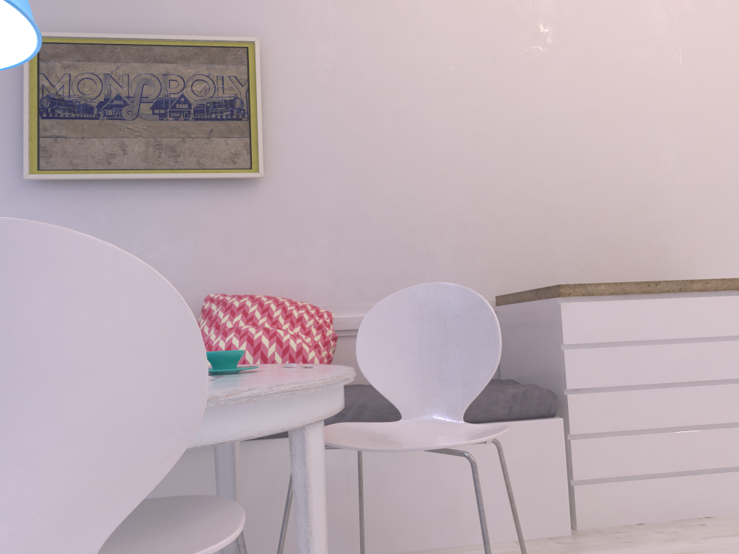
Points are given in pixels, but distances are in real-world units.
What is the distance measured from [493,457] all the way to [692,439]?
76 cm

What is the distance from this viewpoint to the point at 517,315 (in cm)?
265

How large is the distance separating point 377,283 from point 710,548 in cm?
158

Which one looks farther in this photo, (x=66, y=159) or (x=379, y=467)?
(x=66, y=159)

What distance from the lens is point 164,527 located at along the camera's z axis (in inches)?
36.2

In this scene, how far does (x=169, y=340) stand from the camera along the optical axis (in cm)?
75

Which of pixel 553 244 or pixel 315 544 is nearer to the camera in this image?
pixel 315 544

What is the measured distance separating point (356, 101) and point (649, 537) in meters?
2.10

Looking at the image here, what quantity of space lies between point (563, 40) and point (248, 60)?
152 centimetres

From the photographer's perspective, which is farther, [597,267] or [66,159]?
[597,267]

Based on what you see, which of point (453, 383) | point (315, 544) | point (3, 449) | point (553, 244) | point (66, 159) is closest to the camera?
point (3, 449)

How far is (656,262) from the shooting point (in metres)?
3.08

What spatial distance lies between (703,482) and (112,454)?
2202 mm

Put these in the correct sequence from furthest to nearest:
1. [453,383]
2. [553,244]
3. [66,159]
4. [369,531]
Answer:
[553,244] → [66,159] → [369,531] → [453,383]

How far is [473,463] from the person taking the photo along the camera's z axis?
4.55ft

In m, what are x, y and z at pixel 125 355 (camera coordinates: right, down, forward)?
(-0.28, 0.09, 0.72)

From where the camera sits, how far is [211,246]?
277cm

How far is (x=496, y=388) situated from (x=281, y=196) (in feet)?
4.24

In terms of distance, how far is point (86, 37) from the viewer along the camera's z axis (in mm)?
2710

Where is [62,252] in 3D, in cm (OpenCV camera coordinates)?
(-33, -3, 70)

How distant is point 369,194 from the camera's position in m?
2.90

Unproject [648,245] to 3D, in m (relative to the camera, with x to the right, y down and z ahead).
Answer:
(1.34, -0.15, 3.09)

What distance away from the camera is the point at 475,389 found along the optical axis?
5.71 ft
